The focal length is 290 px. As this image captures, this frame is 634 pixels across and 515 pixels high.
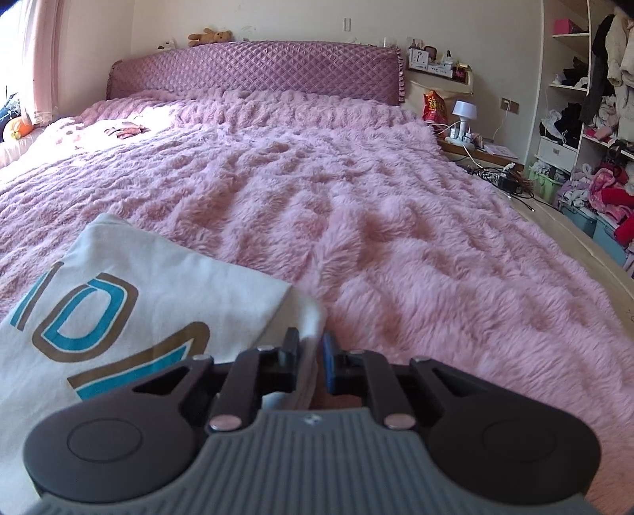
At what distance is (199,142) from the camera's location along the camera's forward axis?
2.867 feet

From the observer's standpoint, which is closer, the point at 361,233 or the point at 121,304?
the point at 121,304

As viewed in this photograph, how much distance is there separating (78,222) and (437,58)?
6.646 feet

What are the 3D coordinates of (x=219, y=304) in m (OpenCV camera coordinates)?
(-0.058, 0.023, 0.176)

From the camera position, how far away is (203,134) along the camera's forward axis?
0.975m

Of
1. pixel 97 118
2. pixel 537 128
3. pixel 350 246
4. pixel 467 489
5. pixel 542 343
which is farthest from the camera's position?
pixel 537 128

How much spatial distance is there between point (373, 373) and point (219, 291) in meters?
0.134

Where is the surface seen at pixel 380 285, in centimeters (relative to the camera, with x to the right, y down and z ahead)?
(5.4, 1.5, 23.7)

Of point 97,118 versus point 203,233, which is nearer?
point 203,233

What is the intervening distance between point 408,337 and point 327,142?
0.789m

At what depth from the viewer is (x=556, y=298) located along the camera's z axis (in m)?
0.207

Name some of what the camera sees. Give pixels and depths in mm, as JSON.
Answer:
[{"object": "small lamp", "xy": [461, 115], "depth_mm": 1014}, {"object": "purple quilted headboard", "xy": [253, 71], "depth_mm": 1465}]

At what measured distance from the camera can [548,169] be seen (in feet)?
5.216

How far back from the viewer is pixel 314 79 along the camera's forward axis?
1.463 m

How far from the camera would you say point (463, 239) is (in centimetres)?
31.3

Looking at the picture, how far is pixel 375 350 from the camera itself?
17.7cm

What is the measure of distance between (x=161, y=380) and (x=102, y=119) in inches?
70.20

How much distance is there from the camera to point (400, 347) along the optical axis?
0.181m
